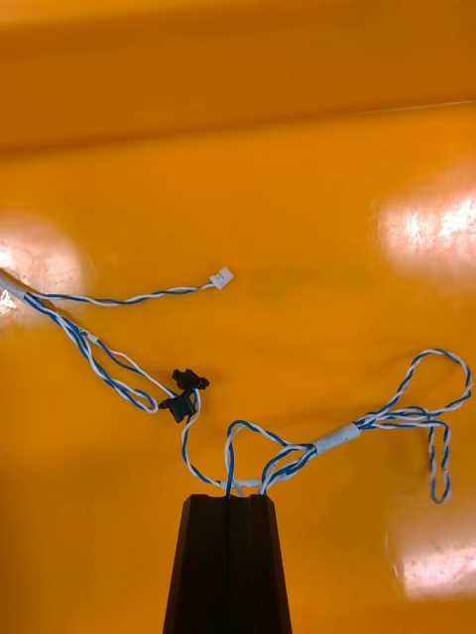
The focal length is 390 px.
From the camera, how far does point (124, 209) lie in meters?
0.161

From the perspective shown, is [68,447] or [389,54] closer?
[389,54]

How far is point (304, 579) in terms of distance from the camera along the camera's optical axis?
0.175 m

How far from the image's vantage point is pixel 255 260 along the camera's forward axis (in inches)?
6.42

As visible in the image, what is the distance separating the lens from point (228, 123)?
0.158 meters

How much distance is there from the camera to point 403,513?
0.173m

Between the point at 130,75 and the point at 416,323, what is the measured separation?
143 mm

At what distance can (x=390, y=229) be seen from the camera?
163mm

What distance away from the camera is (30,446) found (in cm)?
16.8

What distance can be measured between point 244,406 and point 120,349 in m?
0.058

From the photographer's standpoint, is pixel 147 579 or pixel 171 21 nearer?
pixel 171 21

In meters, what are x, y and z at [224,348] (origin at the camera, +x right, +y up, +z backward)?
(-0.002, -0.013, -0.165)

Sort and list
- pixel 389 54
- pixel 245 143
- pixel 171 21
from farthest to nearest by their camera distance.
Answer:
pixel 245 143
pixel 389 54
pixel 171 21

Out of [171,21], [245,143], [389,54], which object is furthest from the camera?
[245,143]

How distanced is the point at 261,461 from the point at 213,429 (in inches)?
0.99

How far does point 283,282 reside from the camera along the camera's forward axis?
0.538 ft

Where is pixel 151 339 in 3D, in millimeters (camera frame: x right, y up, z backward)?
(-33, -9, -165)

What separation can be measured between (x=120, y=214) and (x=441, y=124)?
0.138 metres

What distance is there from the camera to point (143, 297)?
6.42 inches

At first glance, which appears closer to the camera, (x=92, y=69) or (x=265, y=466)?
(x=92, y=69)

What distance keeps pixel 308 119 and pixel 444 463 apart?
0.521 feet

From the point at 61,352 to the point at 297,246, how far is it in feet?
0.357

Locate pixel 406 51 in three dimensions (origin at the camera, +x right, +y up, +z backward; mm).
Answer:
(57, 87, -126)
